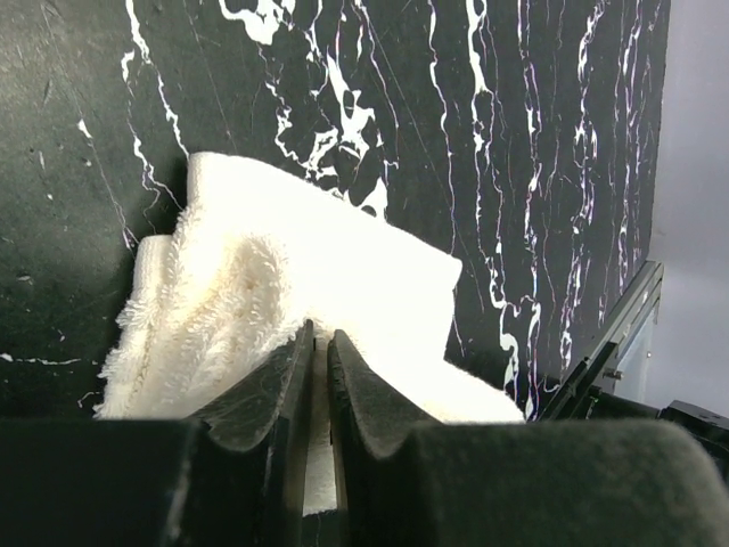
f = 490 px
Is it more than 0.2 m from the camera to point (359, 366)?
nope

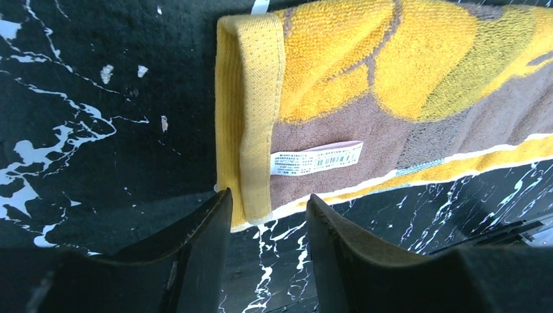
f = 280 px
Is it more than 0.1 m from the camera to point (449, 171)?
yep

